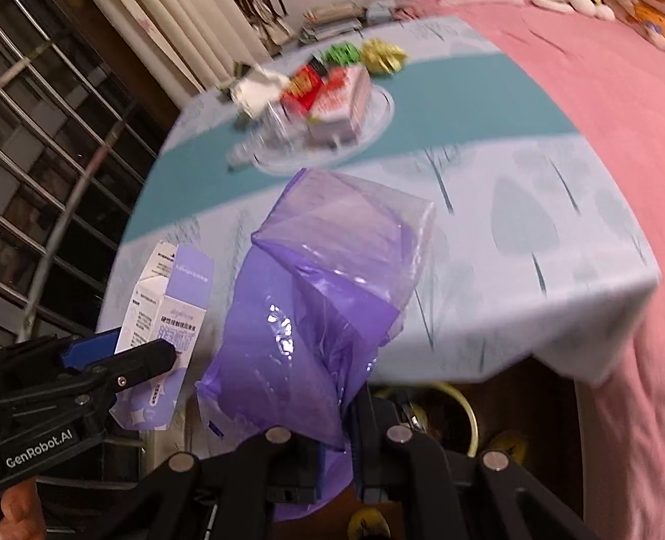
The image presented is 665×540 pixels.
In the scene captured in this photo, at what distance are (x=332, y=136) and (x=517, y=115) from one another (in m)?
0.22

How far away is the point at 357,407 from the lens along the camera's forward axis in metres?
0.09

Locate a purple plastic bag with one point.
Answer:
(304,328)

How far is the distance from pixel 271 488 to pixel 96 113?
969 millimetres

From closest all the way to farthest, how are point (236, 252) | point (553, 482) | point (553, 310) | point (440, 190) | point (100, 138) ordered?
point (553, 310)
point (440, 190)
point (236, 252)
point (553, 482)
point (100, 138)

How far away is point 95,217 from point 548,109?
35.49 inches

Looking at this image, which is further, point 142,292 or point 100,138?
point 100,138

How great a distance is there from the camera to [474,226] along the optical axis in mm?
237

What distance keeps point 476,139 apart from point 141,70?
36.47 inches

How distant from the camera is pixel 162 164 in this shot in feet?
1.68

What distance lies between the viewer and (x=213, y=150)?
450mm

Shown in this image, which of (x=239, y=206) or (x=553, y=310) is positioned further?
(x=239, y=206)

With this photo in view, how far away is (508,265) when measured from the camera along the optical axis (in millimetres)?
212

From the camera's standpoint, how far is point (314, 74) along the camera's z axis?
40.4 cm

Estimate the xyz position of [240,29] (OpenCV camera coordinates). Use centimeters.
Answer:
(-30.5, -80.7, 78.8)

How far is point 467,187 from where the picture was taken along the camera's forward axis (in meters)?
0.26

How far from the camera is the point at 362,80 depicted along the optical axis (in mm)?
347

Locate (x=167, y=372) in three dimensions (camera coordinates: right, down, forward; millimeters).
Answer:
(-96, 58, 156)
